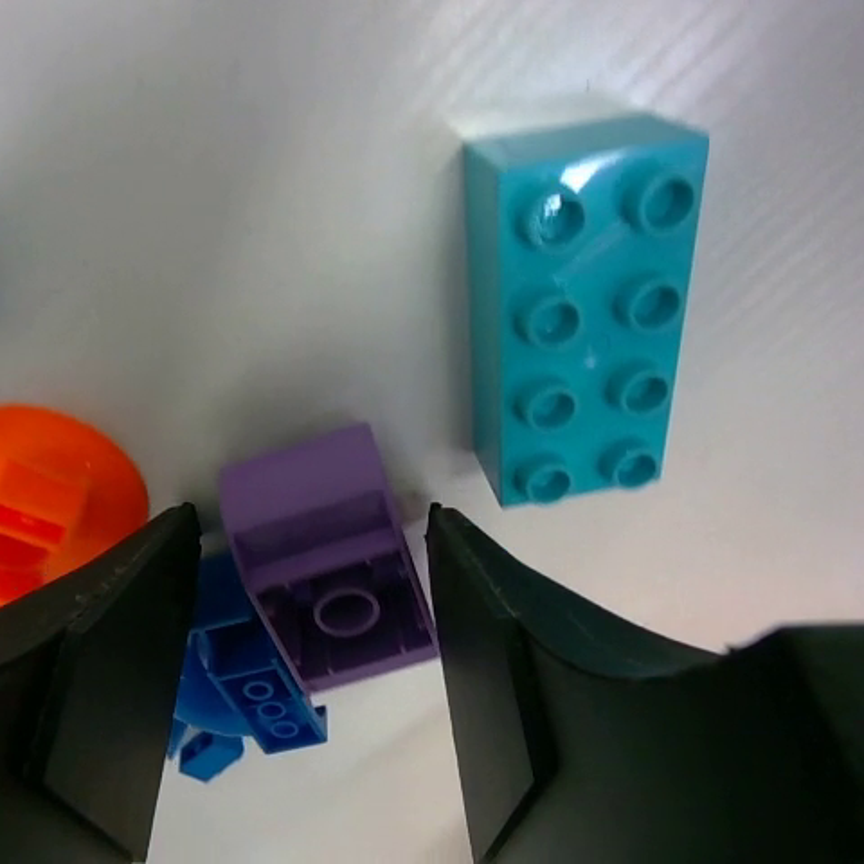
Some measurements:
Tracing a straight line with your finger from the teal brick @ (580, 211) toward the purple brick @ (312, 526), do you move right or left?
=> Left.
If this photo were mirrored by mistake, on which side of the teal brick @ (580, 211) would the purple brick @ (312, 526) appear, left or right?
=> Right.
